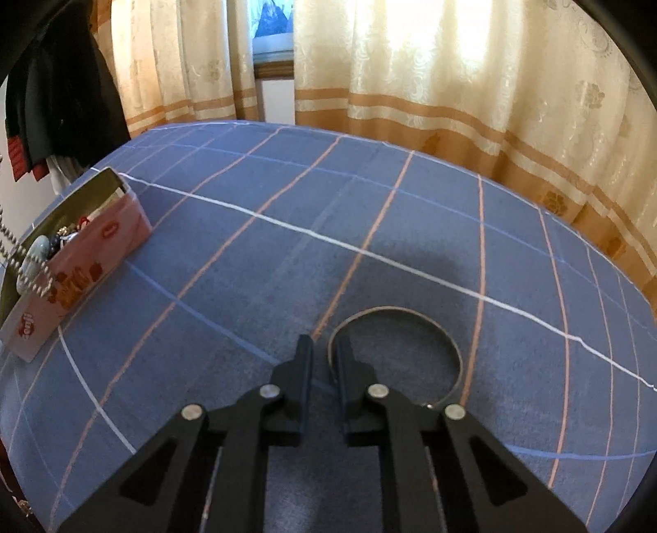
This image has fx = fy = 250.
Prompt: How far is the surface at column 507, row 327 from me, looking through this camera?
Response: 131 mm

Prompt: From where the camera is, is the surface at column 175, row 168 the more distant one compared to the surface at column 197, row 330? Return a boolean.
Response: true

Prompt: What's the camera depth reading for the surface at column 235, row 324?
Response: 136 mm

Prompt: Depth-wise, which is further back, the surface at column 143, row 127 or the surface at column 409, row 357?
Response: the surface at column 143, row 127

